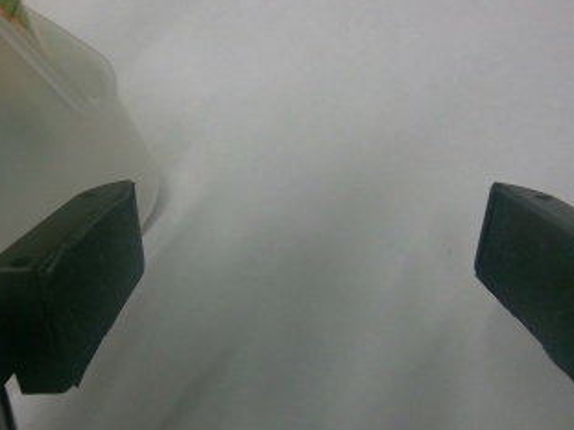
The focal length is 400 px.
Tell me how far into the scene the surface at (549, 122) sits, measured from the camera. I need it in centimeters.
14.0
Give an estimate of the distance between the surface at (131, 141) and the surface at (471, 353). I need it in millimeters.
137
